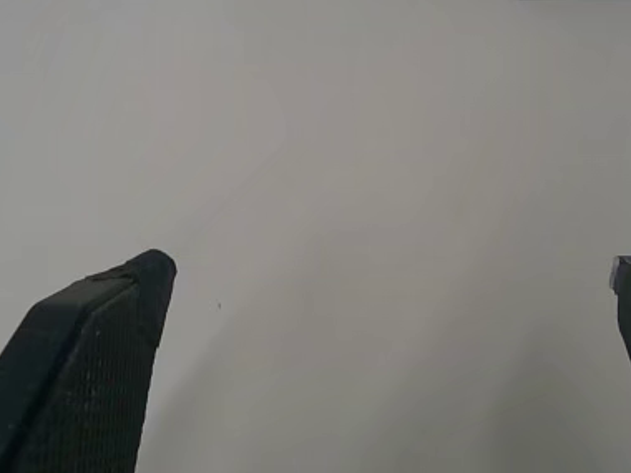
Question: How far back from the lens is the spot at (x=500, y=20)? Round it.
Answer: 8 in.

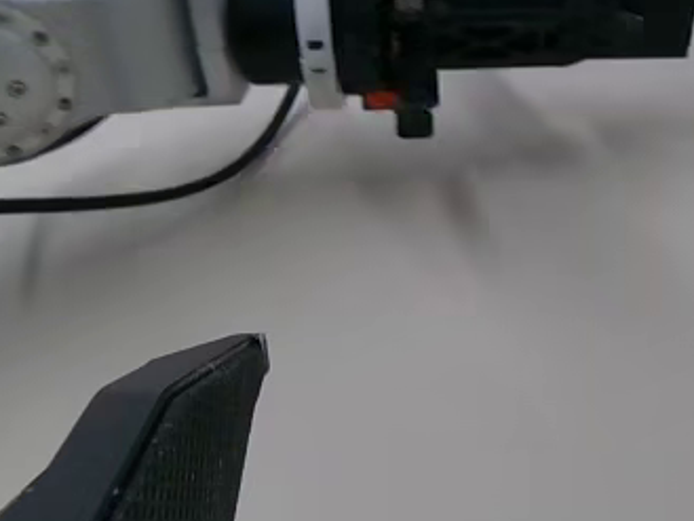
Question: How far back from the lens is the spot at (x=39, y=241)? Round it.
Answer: 14 in.

